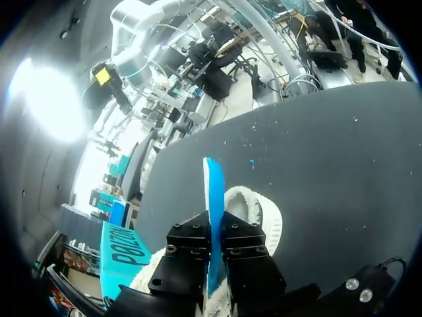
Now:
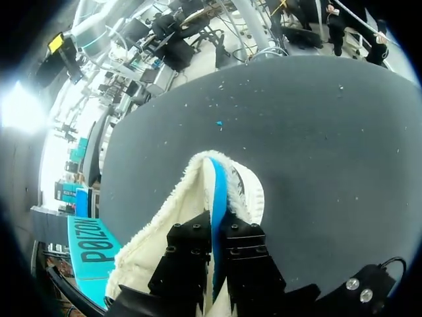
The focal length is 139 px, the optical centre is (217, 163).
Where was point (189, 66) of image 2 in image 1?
[228, 96]
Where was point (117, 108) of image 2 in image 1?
[159, 132]
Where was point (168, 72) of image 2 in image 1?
[209, 102]
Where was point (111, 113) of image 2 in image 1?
[155, 137]
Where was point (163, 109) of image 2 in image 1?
[204, 144]
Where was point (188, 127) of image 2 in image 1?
[226, 163]
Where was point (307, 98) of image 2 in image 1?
[325, 136]
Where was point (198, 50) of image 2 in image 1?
[236, 79]
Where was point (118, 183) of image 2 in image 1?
[158, 204]
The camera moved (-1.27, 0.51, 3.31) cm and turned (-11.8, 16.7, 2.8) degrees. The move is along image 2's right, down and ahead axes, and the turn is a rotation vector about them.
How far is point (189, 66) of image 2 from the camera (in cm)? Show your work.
Match in image 1: (228, 96)
Lens distortion: too large to triangulate
Depth by eye: about 165.8 cm
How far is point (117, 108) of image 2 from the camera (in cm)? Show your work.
Match in image 1: (159, 132)
Lens distortion: too large to triangulate
Depth by eye: about 224.3 cm
